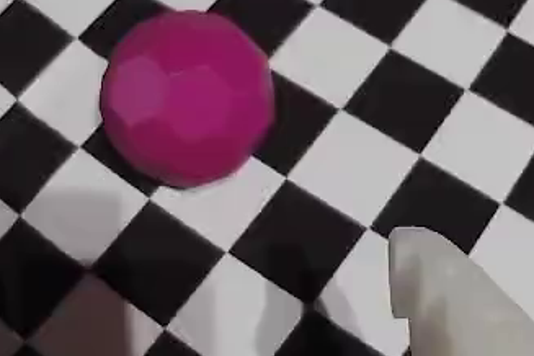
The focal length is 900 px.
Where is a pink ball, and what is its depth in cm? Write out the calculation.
Position in the image: (188, 97)
Opposite edges: (124, 35), (247, 159)
Span in the image = √((247 - 124)² + (159 - 35)²) = 175 px
Real span ≈ 3.4 cm
Distance = focal length × real span / span in the image = 900 × 3.4 / 175 = 17.5 cm
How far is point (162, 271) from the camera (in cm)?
17.4
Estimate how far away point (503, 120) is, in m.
0.19
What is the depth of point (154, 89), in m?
0.16
